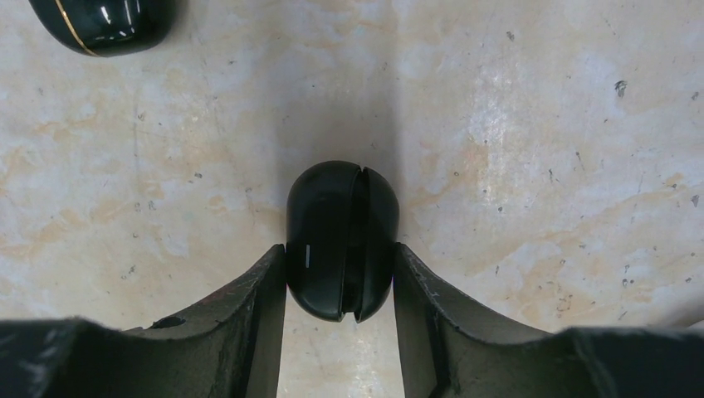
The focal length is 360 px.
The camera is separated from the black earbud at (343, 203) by 12.7 centimeters.
